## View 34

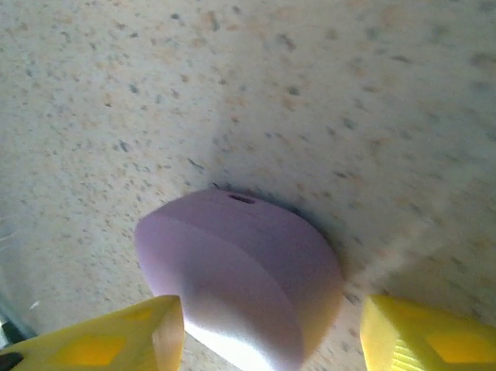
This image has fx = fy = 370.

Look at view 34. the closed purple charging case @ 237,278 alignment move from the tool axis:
Left 0.8cm / up 1.6cm
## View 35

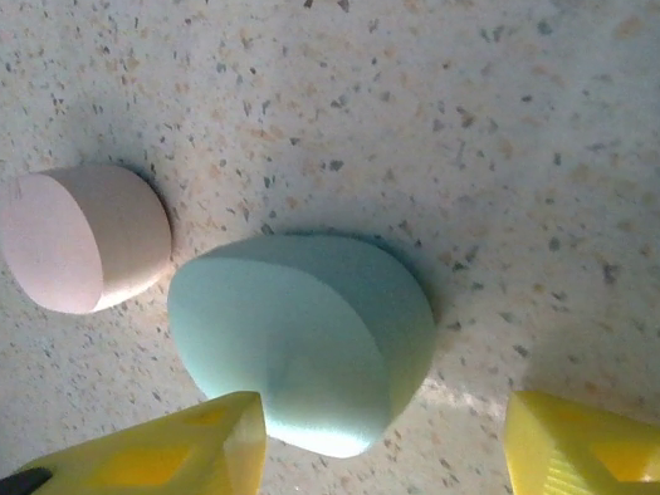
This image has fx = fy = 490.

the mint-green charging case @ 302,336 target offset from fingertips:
Left 1.5cm / up 1.8cm / forward 0.2cm
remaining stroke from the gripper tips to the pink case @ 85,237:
4.0cm
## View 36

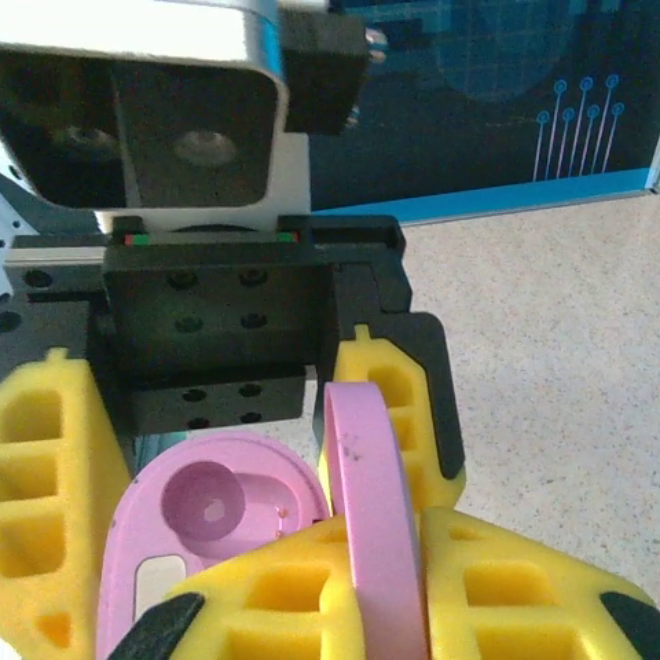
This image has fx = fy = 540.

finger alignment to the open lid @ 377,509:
Left 0.3cm / up 2.1cm
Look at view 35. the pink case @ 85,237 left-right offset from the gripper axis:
Left 7.4cm
